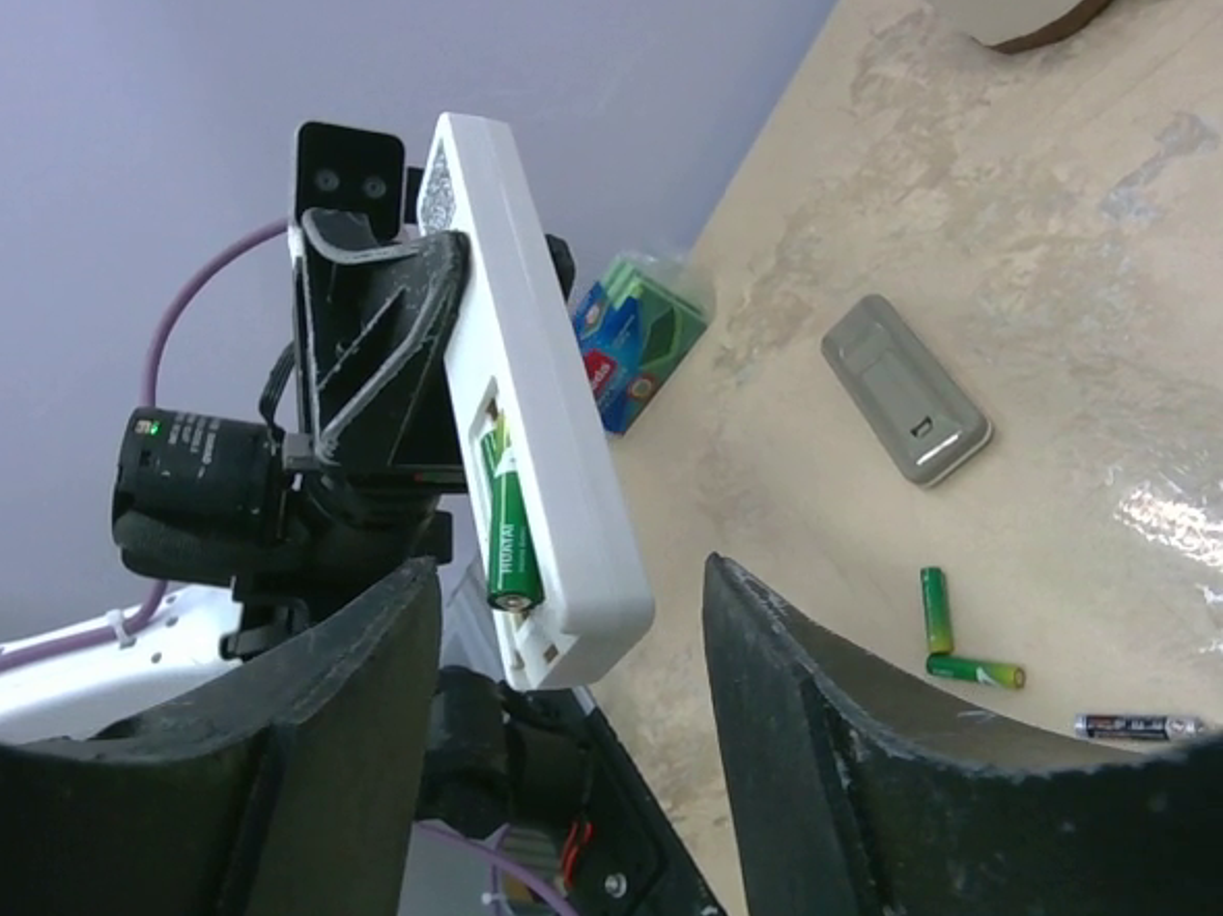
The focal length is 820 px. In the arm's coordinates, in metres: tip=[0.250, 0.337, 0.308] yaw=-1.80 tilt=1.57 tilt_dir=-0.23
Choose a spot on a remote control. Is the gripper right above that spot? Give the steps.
Remote control: at (542, 425)
Going straight down, the gripper lands at: (568, 574)
Error right in the image ≈ 0.005 m (measured parallel to the ground, though from here the point appears left of the landing spot)
Error up in the image ≈ 0.029 m
Image right, in the arm's axes = (cos(yaw), sin(yaw)) = (cos(-1.80), sin(-1.80)) = (-0.227, -0.974)
Image up, in the arm's axes = (-sin(yaw), cos(yaw)) = (0.974, -0.227)
Move = error right × image right + error up × image up = 0.005 × (-0.227, -0.974) + 0.029 × (0.974, -0.227) = (0.027, -0.011) m
Goal = tip + move = (0.250, 0.337) + (0.027, -0.011) = (0.277, 0.326) m
Distance to move = √(0.027² + (-0.011)²) = 0.029 m
Lined up (within 0.02 m)? 0.029 ≥ 0.02, so no
